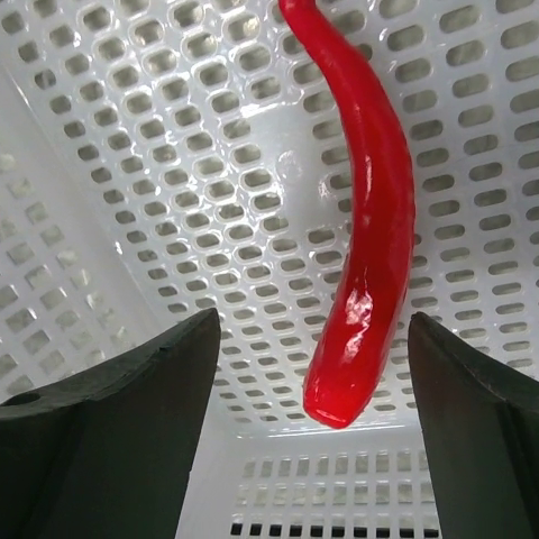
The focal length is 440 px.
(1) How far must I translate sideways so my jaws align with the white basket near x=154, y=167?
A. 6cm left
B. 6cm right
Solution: A. 6cm left
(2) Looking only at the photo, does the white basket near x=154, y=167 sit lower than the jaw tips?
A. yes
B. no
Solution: B. no
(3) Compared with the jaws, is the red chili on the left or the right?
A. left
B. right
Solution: B. right
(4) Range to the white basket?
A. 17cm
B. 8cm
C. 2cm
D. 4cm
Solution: A. 17cm
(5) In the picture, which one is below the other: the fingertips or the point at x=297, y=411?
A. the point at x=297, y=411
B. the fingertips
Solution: A. the point at x=297, y=411
